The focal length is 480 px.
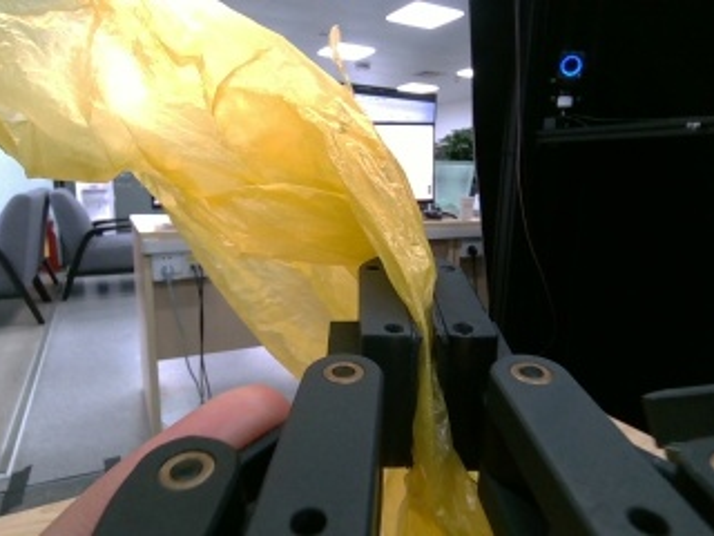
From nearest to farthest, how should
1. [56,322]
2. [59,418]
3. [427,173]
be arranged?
[59,418], [427,173], [56,322]

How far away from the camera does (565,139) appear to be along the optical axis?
1357 millimetres

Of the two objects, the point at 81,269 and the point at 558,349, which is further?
the point at 81,269

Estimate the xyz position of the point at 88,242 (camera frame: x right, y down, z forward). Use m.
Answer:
(-1.880, -0.180, 3.384)

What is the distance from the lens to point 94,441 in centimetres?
167.9

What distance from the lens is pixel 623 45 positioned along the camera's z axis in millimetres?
1246

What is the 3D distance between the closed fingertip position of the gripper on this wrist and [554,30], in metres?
1.536

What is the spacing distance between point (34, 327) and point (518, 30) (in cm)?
290.3

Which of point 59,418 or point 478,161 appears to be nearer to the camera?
point 478,161

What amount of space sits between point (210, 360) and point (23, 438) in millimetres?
856

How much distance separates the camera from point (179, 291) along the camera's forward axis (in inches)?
59.55

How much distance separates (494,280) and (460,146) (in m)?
3.689

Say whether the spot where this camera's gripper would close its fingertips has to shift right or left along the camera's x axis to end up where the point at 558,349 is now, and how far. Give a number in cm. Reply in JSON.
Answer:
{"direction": "right", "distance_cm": 62.2}

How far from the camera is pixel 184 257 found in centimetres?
149.9

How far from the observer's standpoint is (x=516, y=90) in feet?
4.685

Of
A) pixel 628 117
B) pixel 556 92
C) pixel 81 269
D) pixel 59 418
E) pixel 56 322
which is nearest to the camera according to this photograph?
pixel 628 117

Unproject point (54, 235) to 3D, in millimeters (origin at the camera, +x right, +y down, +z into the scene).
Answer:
(-2480, -266, 3967)

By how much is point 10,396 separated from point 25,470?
606 mm

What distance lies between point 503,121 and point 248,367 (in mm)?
1587

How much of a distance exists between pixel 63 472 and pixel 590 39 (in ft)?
6.601

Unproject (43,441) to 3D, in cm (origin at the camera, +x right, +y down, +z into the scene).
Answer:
(-107.8, 59.6, 166.2)

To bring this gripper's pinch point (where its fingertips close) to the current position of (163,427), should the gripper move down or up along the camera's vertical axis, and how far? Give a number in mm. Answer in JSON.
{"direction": "down", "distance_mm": 549}

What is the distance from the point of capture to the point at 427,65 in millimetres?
5805

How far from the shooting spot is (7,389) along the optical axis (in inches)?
79.19

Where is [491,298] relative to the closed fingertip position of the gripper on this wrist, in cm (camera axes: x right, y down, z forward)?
(44.0, 9.4, 150.0)

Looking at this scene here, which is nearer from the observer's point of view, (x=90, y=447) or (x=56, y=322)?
(x=90, y=447)

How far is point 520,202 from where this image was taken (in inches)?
58.84
